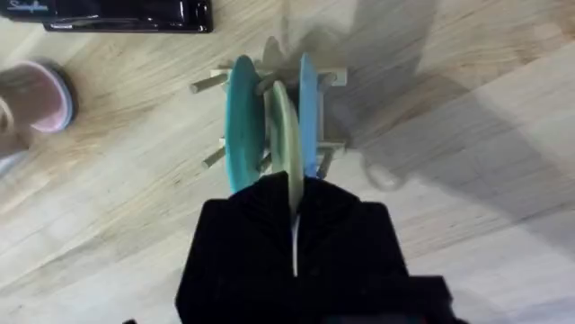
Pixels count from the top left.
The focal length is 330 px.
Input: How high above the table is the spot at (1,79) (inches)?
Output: 2.1 inches
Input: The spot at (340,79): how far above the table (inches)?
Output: 0.7 inches
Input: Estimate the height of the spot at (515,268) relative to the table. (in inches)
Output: 0.0 inches
